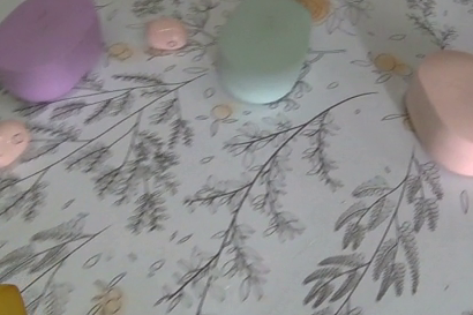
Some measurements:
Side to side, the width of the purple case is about 5.8 centimetres.
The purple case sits 19.7 centimetres from the camera.
